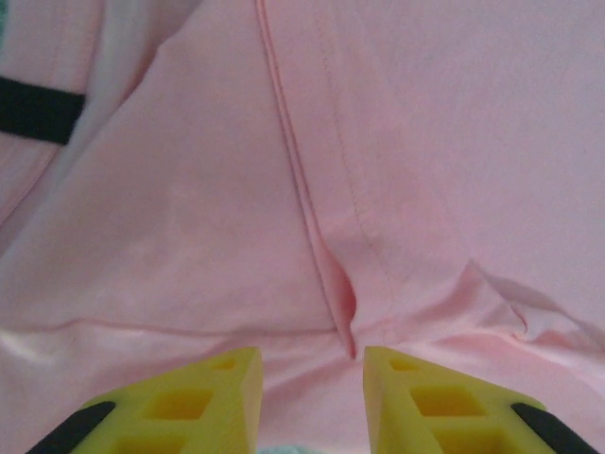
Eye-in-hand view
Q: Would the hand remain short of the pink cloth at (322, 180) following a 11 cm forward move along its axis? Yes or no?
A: No
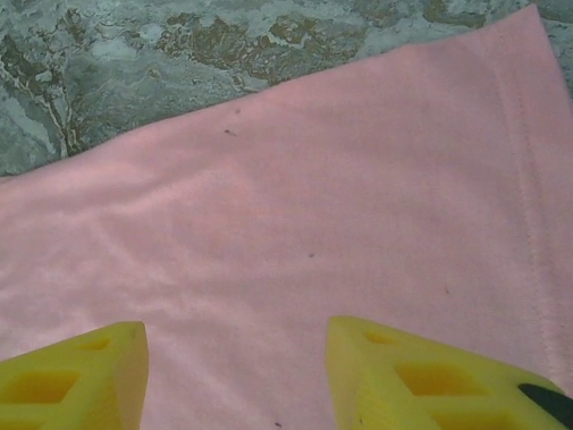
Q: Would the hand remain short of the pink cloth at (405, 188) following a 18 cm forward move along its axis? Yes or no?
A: No
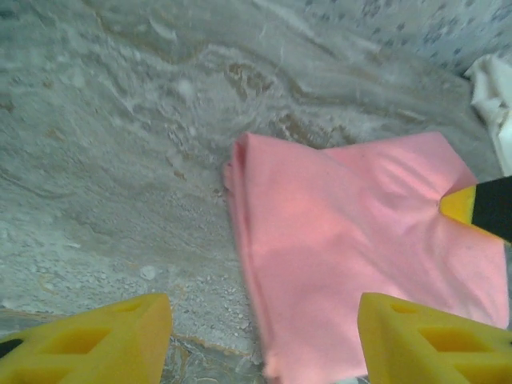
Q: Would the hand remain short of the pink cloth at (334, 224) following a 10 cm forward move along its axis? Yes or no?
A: Yes
